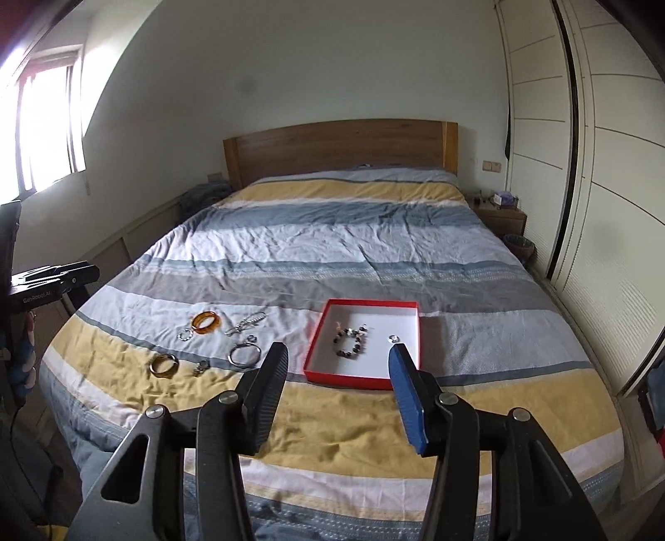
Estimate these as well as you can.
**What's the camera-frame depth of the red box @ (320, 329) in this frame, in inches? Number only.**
21.2

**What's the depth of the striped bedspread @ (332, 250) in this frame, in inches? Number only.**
35.2

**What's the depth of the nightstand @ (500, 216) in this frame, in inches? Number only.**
58.8

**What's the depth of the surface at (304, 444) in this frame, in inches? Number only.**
13.6

